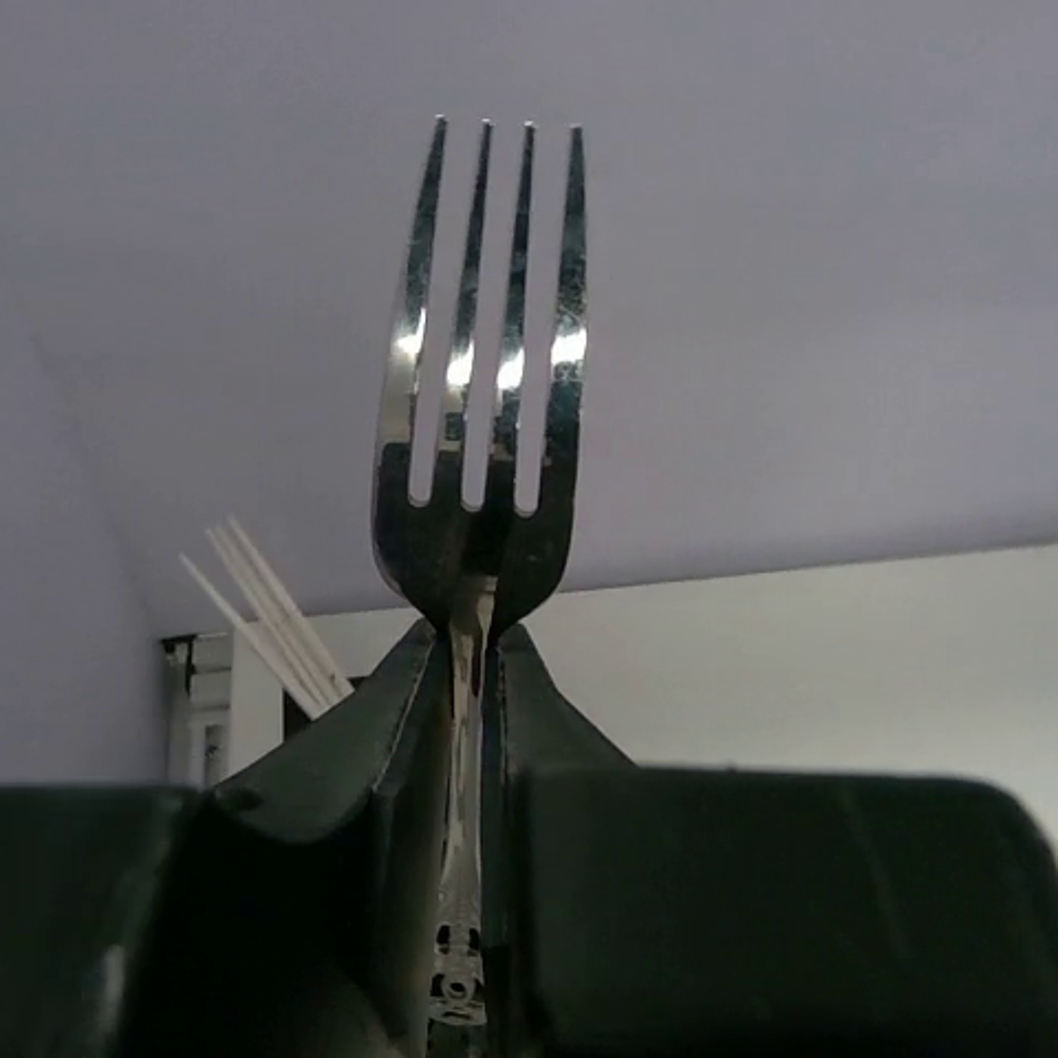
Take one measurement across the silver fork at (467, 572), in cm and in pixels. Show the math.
Physical span ≈ 2.7 cm
Opposite edges: (379, 566), (559, 579)
Span in the image = √((559 - 379)² + (579 - 566)²) = 180 px
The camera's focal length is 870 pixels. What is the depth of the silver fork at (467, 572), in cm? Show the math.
Distance = focal length · physical span / span in the image = 870 · 2.7 / 180 = 13.1 cm
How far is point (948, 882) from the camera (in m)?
0.031
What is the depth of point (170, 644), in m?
0.591
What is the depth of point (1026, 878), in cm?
3.1
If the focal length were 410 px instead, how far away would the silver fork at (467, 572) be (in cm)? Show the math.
Distance = focal length · physical span / span in the image = 410 · 2.7 / 180 = 6.2 cm
